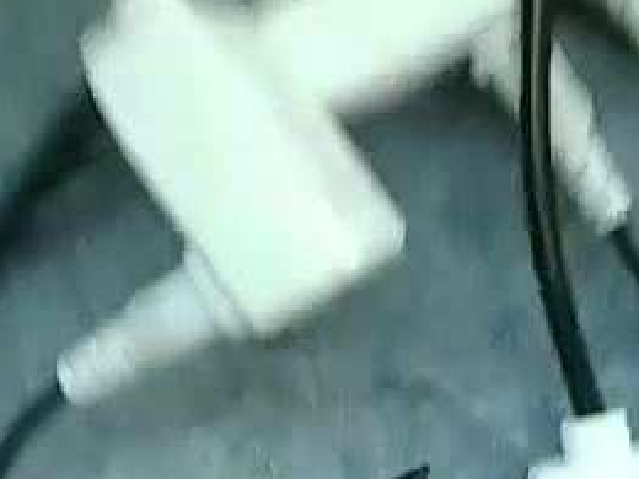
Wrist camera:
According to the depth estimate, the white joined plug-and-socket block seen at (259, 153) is 6.0 inches from the camera.
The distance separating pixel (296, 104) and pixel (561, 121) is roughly 1.6 inches.
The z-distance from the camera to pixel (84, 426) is 7.8 inches.
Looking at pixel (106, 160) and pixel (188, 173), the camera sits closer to pixel (188, 173).
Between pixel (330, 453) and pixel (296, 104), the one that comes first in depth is pixel (296, 104).
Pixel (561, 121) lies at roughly 6.8 inches from the camera.
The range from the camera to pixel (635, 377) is 7.4 inches.
